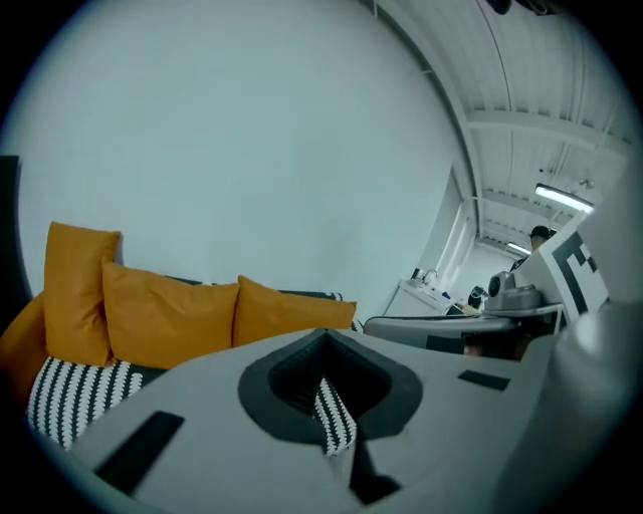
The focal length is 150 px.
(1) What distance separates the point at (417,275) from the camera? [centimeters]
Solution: Roughly 162.5 cm from the viewpoint.
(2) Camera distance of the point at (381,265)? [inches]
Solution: The depth is 45.8 in.
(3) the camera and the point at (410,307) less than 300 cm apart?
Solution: yes
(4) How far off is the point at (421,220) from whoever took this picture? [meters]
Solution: It's roughly 1.273 m from the lens.
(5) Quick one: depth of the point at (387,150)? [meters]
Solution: I'd say 0.788 m.
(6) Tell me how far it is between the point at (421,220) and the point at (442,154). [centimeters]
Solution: About 75.8 cm, straight-line.
